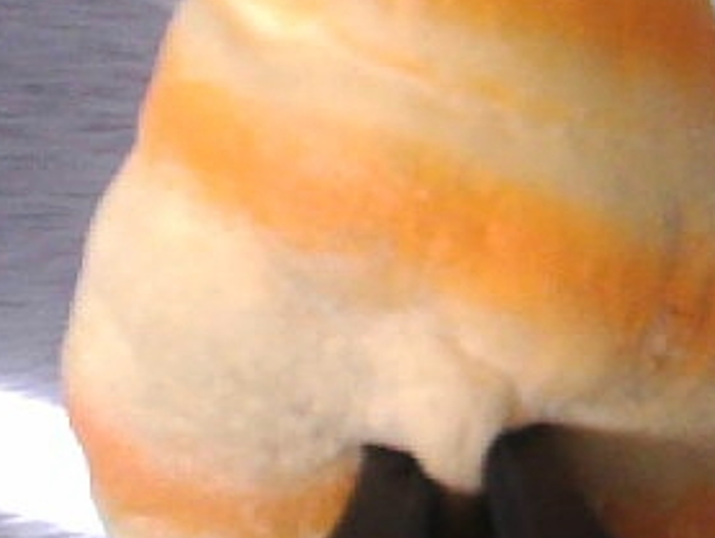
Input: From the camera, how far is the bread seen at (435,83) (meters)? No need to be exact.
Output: Approximately 0.10 meters.
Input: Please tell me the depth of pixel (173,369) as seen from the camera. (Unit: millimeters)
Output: I'd estimate 110 millimeters.
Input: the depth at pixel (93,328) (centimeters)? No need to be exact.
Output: Maybe 12 centimeters.
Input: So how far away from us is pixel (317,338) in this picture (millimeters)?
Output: Looks like 108 millimeters.
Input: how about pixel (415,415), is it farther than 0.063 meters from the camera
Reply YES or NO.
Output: YES
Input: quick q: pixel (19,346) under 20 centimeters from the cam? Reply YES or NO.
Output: NO
